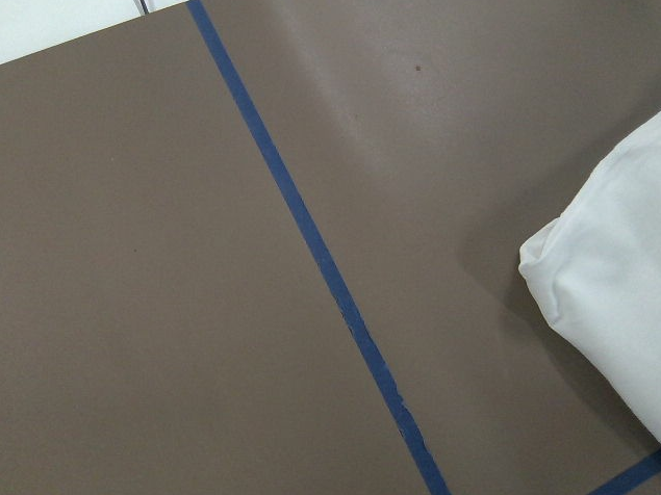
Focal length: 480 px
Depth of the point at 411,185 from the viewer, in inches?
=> Approximately 12.4 inches
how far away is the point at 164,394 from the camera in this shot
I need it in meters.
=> Approximately 0.273 meters
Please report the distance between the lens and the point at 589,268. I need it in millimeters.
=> Approximately 296 millimeters
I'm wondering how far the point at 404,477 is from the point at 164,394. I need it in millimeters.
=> Approximately 142 millimeters
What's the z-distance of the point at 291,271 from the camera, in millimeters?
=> Approximately 296 millimeters
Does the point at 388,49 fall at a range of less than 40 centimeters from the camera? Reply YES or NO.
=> YES
